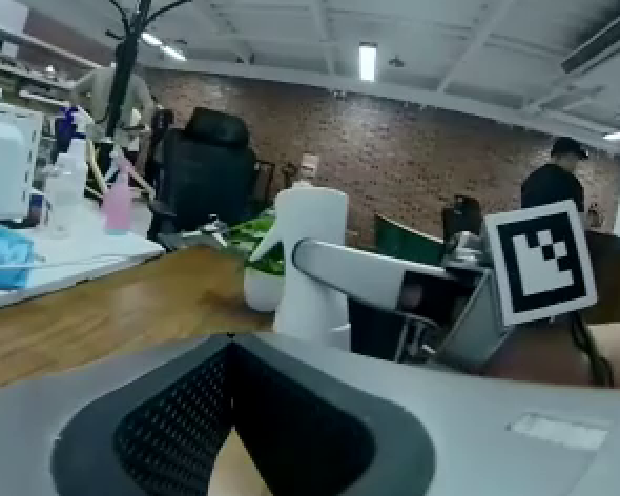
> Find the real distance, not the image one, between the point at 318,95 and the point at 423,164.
The distance from the point at 318,95 to the point at 423,164 is 65.8in.
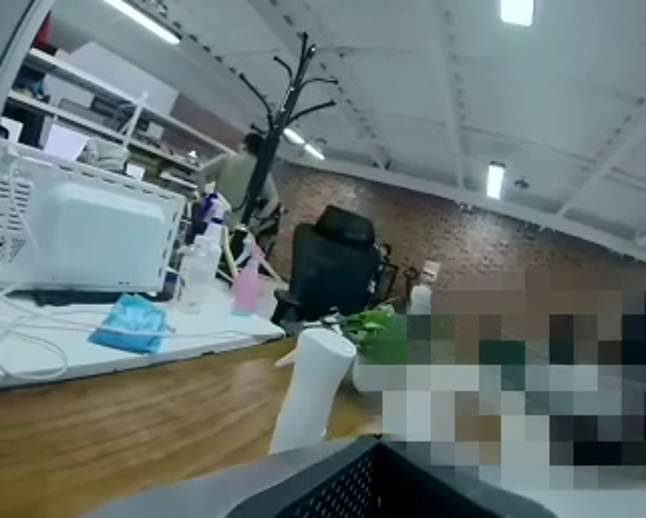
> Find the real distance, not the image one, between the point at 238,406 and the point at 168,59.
The distance from the point at 238,406 to the point at 168,59 is 164.0in.
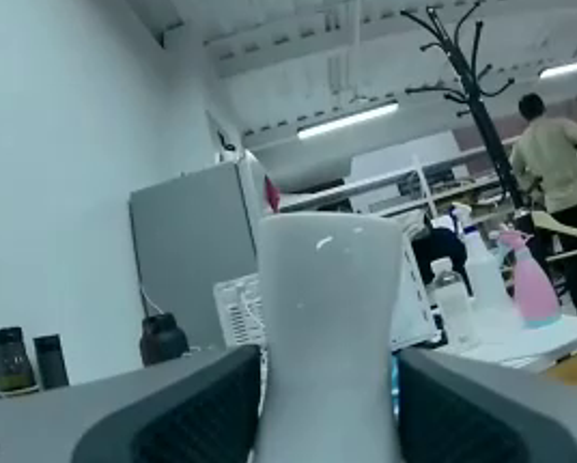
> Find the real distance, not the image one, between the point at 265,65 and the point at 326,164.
The distance from the point at 265,65 to the point at 326,164 is 57.0in.
